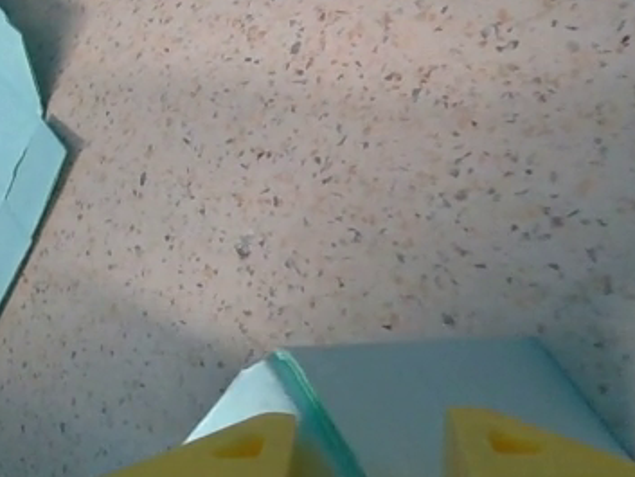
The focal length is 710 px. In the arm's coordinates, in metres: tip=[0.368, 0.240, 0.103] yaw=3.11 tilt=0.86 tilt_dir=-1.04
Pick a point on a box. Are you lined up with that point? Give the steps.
Box: at (418, 386)
Going straight down, the gripper lands at: (376, 447)
Error right in the image ~ -0.008 m (measured parallel to the ground, though from here the point appears right of the landing spot)
Error up in the image ~ 0.007 m
Image right, in the arm's axes = (cos(yaw), sin(yaw)) = (cos(3.11), sin(3.11)) = (-1.000, 0.032)
Image up, in the arm's axes = (-sin(yaw), cos(yaw)) = (-0.032, -1.000)
Move = error right * image right + error up * image up = -0.008 * (-1.000, 0.032) + 0.007 * (-0.032, -1.000) = (0.008, -0.007) m
Target = tip + move = (0.368, 0.240) + (0.008, -0.007) = (0.376, 0.233) m
Distance to move = sqrt(0.008**2 + (-0.007)**2) = 0.011 m
Lined up (within 0.02 m)? 0.011 < 0.02, so yes
